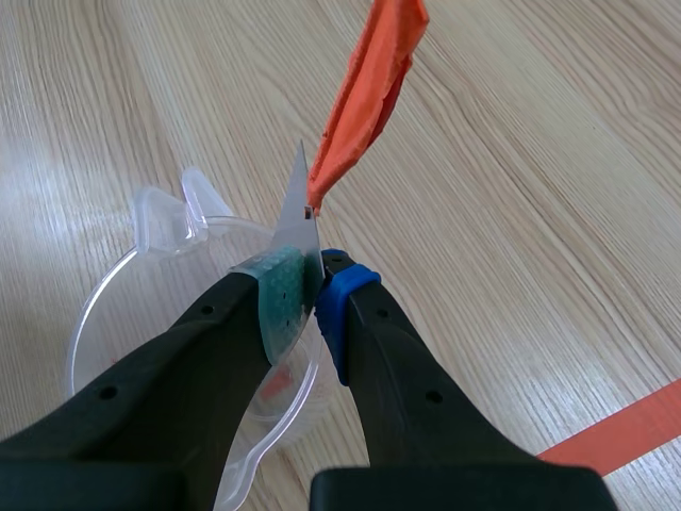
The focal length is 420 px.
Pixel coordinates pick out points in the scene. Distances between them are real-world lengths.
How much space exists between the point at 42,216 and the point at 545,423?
1.102 ft

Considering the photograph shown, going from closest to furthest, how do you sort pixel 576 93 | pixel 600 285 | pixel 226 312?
pixel 226 312 < pixel 600 285 < pixel 576 93

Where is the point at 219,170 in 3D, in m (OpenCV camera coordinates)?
(-0.086, -0.056, 0.280)

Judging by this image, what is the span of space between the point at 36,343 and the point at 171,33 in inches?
9.80

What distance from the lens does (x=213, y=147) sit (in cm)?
28.7

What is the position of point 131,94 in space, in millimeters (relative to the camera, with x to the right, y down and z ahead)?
(-163, -121, 312)

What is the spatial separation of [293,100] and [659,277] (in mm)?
251

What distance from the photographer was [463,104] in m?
0.277

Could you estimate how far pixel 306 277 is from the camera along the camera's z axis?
12.0 cm

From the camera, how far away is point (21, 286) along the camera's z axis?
0.265 metres

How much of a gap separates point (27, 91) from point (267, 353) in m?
0.354

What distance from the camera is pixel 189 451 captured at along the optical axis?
0.226ft

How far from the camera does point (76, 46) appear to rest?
33.5cm

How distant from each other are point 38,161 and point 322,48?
22.3 cm

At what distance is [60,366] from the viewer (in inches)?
9.59

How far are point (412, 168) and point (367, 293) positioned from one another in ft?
0.602

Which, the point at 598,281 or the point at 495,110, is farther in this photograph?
the point at 495,110

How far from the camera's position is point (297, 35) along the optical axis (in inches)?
12.37

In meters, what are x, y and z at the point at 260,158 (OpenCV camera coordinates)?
(-0.058, -0.064, 0.280)

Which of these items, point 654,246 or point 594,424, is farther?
point 654,246

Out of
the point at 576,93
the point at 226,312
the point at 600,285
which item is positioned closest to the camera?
the point at 226,312

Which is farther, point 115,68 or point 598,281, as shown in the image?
point 115,68

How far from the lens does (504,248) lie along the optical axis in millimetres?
240
